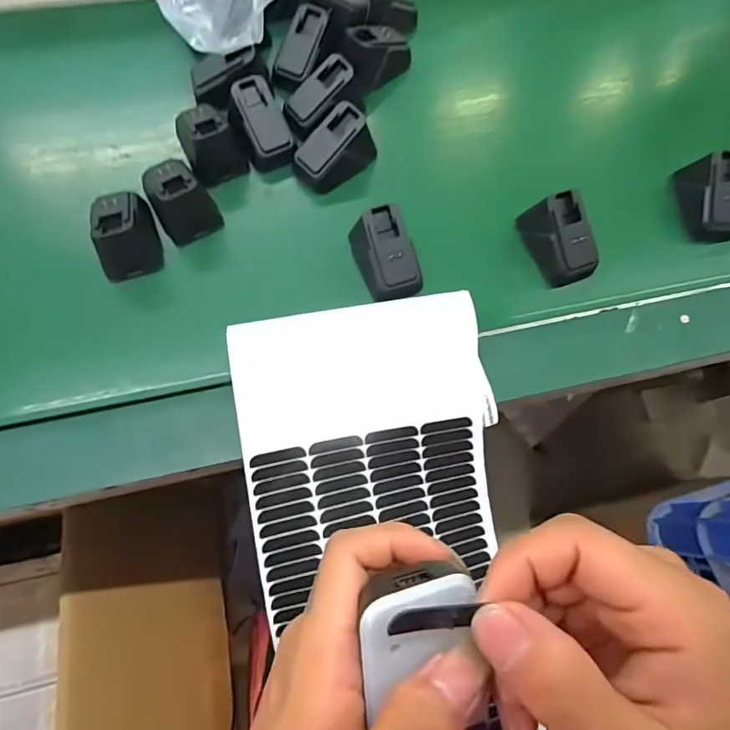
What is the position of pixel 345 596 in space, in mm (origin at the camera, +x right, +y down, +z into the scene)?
(-7, 80, 172)

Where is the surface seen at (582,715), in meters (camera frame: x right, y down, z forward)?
(0.061, 0.098, 0.142)

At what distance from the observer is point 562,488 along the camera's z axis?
1.04 m

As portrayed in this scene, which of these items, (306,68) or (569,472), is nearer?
(306,68)

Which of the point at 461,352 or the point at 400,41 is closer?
the point at 461,352

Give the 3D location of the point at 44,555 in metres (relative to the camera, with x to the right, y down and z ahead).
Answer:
(-0.449, 0.265, 0.691)

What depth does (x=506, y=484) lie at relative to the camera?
1051mm

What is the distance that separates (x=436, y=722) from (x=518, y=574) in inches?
2.00

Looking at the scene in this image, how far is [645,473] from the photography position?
1.05 metres

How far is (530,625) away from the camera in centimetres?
15.0

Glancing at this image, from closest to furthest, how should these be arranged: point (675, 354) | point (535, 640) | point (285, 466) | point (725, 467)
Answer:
point (535, 640) < point (285, 466) < point (675, 354) < point (725, 467)

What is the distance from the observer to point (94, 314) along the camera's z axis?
6.889ft

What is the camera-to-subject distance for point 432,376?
1.119 ft

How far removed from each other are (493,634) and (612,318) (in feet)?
1.01

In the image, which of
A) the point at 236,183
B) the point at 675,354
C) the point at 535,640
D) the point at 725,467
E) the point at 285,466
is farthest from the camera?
the point at 725,467

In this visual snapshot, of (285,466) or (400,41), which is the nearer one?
(285,466)

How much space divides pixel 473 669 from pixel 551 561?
0.146 feet

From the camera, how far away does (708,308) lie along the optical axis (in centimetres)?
37.7

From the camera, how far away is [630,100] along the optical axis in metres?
1.03

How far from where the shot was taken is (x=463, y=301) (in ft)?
1.10

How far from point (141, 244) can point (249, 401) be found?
0.491 feet

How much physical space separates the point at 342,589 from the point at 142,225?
0.989 ft

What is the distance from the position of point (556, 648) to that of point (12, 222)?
90.77 inches
